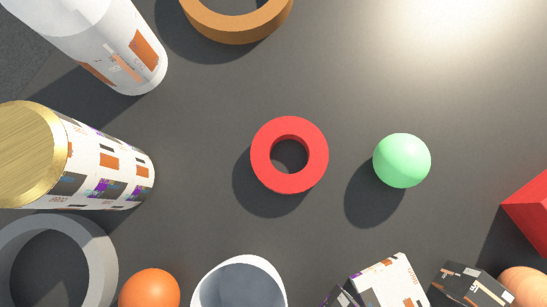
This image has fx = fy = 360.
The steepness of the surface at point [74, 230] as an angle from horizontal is 0°.
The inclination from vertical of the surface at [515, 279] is 27°.
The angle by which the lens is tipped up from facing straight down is 9°.
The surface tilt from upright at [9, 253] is 0°.
